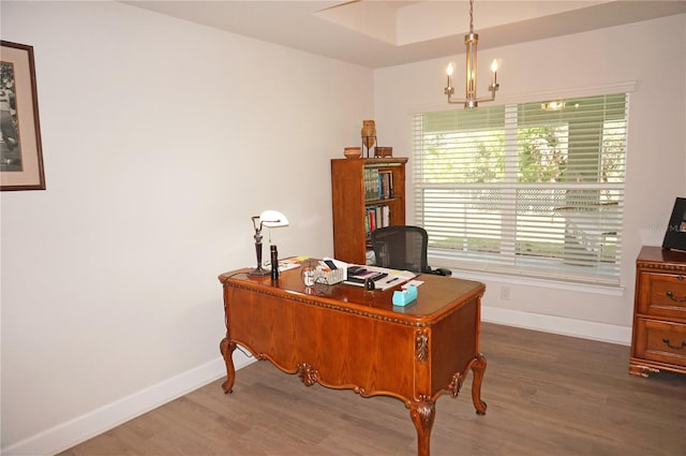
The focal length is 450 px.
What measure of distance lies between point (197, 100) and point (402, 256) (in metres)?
1.94

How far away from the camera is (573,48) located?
12.2ft

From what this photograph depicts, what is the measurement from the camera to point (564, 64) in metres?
3.78

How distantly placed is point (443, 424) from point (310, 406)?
2.79 feet

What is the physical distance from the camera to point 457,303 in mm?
2338

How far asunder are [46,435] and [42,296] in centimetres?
77

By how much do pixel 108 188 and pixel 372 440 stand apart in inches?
83.7

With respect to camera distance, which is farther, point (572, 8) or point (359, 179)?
point (359, 179)

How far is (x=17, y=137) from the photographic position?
230cm

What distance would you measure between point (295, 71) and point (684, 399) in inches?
145

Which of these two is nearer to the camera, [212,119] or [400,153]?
[212,119]

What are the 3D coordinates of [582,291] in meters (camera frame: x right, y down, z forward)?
(2.08, 0.55, 3.90)

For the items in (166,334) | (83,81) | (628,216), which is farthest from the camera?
(628,216)

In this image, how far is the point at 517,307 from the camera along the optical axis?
425 cm

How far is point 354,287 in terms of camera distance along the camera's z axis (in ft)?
8.70

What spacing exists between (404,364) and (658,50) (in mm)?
3127

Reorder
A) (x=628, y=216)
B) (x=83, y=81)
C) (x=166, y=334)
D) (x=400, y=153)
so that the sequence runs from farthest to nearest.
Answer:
(x=400, y=153), (x=628, y=216), (x=166, y=334), (x=83, y=81)

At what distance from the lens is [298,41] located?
11.8 feet

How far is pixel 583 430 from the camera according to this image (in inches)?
101

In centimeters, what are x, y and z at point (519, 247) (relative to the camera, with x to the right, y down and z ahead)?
(166, 18, 423)

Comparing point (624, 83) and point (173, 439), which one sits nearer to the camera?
point (173, 439)

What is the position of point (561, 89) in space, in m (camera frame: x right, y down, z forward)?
(1.84, -1.17, 3.80)

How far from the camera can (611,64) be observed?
3.58 meters
